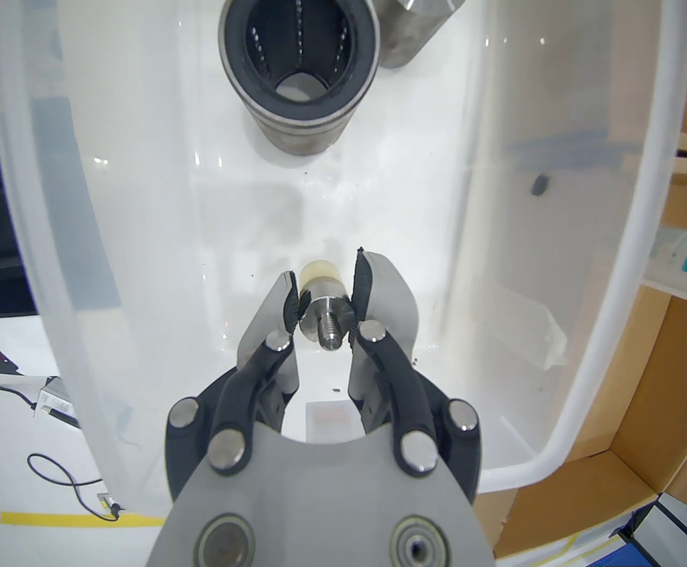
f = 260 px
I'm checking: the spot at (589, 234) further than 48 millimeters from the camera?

yes

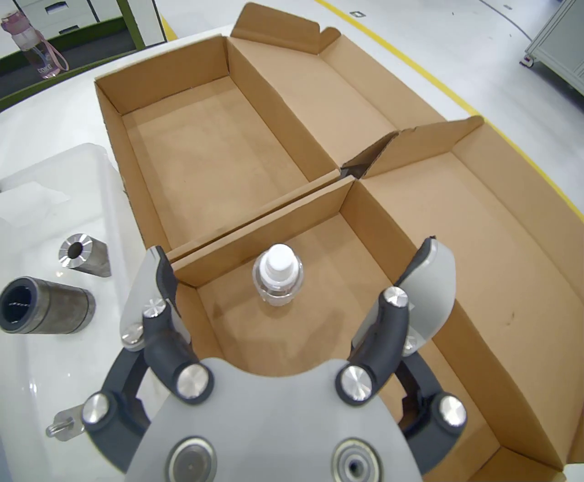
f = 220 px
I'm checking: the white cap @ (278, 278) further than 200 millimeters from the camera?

no

